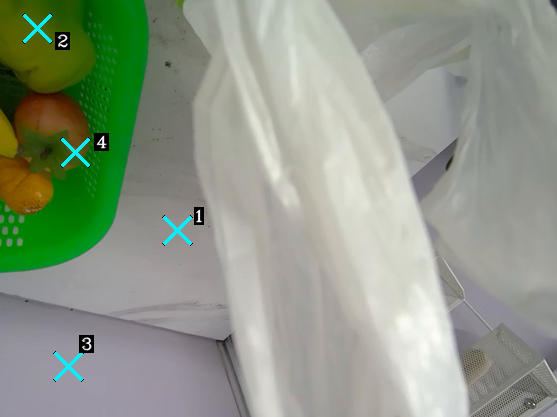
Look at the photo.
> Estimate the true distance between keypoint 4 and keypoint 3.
32.4 centimetres
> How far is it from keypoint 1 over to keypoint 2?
29.7 centimetres
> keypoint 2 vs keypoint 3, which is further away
Keypoint 3
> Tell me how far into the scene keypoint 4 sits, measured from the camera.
26.1 centimetres
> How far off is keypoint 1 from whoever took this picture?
47.2 centimetres
